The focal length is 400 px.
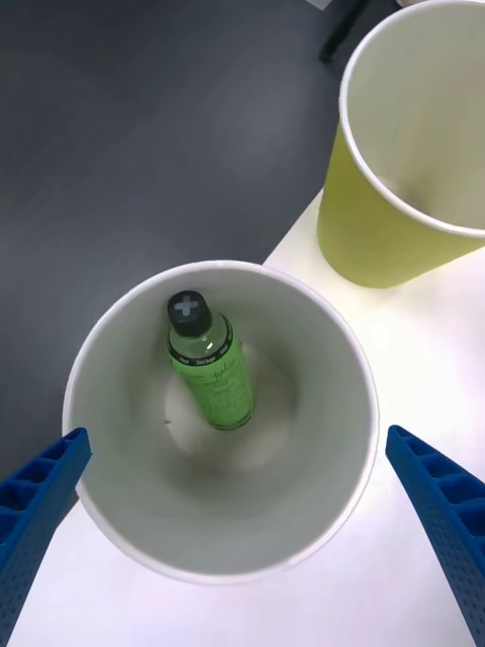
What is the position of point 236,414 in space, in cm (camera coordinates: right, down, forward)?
(-0.4, 9.4, 41.7)

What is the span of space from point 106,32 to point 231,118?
58.9 cm

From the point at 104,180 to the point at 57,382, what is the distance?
708 millimetres

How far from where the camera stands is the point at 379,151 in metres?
0.473

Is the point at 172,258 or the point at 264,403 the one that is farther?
the point at 172,258

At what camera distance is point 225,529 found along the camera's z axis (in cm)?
30.9

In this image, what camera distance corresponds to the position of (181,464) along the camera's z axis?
16.83 inches

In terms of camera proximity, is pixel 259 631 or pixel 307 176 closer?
pixel 259 631

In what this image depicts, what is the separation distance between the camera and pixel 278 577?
1.476ft

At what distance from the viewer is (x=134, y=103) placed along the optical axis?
1430 millimetres

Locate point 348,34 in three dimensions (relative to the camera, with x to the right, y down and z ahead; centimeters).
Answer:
(40.8, -110.5, 149.6)

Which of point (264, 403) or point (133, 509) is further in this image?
point (264, 403)

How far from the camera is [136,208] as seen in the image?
136.5 centimetres

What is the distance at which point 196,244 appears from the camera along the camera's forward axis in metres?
1.348

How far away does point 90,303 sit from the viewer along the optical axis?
1.307 m

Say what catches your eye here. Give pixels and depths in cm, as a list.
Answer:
- gray bin [333, 485]: 28.3 cm

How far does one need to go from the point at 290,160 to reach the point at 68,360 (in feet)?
3.350

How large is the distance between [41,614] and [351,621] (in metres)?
0.346
